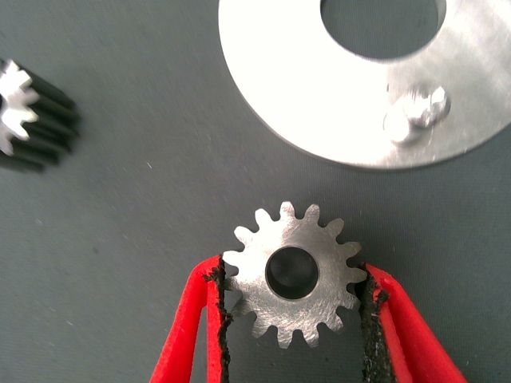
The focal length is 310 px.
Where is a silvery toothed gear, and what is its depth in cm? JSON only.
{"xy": [288, 313], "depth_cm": 8.4}
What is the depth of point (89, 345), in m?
0.127
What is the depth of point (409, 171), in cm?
12.4
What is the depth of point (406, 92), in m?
0.120
